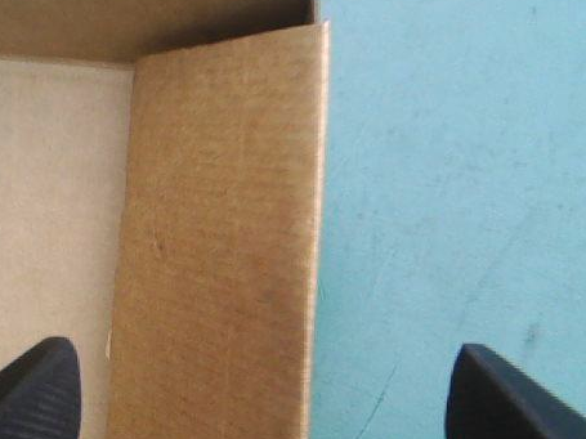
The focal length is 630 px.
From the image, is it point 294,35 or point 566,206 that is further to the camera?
point 566,206

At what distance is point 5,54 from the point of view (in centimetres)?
26.7

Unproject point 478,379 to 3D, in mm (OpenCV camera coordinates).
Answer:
(31, 27, 109)

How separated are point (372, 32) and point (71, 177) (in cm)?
14.6

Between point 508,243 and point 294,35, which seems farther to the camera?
point 508,243

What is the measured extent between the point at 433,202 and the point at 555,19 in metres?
0.097

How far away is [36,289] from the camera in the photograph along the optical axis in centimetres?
26.8

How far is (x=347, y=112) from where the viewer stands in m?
0.281

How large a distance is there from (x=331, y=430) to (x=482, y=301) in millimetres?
86

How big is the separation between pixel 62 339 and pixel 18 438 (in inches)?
0.96

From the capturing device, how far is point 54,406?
10.6 cm

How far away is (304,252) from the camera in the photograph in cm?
17.0

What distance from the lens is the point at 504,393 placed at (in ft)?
0.331

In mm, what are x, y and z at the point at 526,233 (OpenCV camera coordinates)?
(101, 6, 286)

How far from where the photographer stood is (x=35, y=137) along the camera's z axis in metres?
0.270

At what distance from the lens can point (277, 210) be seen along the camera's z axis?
178 mm

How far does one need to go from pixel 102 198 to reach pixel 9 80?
6.5cm

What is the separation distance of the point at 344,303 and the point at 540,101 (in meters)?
0.123

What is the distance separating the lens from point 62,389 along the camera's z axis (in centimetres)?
10.9

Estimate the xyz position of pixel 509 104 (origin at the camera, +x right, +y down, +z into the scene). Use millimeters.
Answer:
(94, -50, 286)
